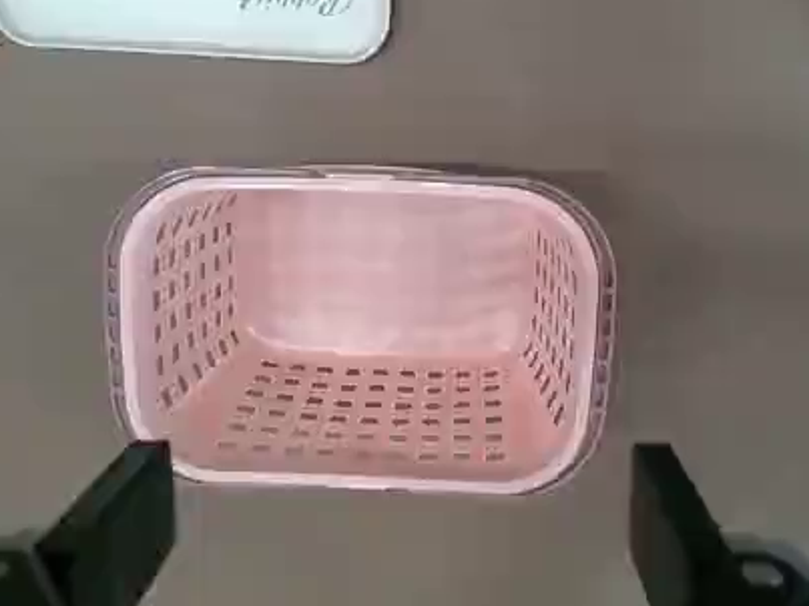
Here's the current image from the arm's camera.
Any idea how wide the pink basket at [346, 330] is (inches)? around 7.9 inches
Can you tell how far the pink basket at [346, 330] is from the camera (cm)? around 63.7 centimeters
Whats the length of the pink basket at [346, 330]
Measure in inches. around 11.9 inches
